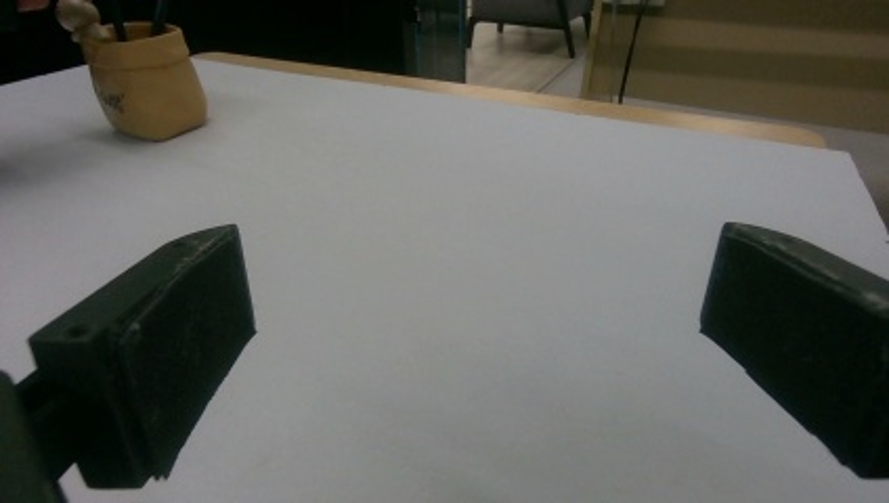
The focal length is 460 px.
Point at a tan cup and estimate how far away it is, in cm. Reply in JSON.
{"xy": [145, 84], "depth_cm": 34.9}
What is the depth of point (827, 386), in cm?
6.9
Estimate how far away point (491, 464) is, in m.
0.152
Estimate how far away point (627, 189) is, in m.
0.294
